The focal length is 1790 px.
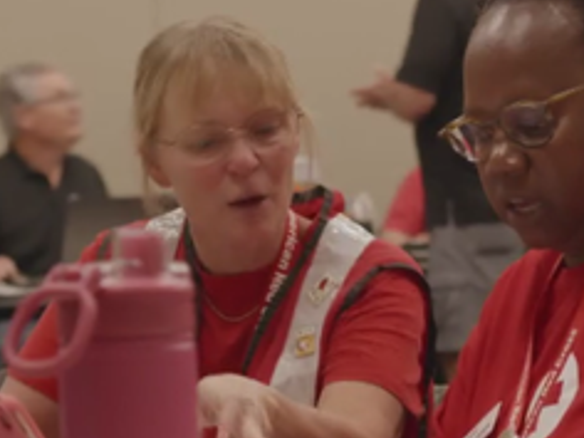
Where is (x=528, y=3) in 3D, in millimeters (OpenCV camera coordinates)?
(244, -222, 1848)

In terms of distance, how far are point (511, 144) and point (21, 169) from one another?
15.2ft

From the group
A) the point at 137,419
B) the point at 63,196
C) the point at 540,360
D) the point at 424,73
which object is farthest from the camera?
the point at 63,196

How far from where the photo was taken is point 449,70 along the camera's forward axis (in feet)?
17.1

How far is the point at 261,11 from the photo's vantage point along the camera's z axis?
7646 mm

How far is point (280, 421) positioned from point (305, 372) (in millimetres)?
252

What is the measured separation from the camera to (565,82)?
1.80m

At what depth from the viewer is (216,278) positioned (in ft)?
7.47

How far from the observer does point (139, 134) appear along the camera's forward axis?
233cm

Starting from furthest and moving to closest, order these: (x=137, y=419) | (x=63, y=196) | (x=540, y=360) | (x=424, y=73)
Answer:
(x=63, y=196)
(x=424, y=73)
(x=540, y=360)
(x=137, y=419)

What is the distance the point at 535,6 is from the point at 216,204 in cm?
56

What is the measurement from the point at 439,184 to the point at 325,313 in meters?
3.04

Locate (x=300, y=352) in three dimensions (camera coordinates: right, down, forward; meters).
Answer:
(0.01, 0.16, 2.20)

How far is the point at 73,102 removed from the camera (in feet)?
21.0

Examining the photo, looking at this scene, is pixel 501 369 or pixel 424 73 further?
pixel 424 73

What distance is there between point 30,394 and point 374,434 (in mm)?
461

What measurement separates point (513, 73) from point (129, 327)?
2.84 feet

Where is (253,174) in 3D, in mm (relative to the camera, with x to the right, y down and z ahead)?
(-47, -55, 2211)

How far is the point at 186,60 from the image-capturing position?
2234mm

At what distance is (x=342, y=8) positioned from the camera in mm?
7774

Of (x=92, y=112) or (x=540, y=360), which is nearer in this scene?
(x=540, y=360)

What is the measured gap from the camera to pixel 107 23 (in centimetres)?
734
